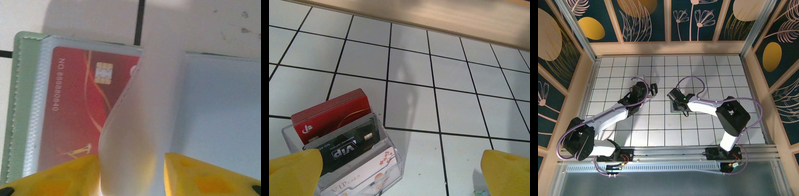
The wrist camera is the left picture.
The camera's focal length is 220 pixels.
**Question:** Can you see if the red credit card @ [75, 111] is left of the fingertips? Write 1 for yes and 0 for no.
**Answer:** 1

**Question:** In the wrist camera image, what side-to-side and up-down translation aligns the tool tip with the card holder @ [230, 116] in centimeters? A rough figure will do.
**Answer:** right: 6, up: 0

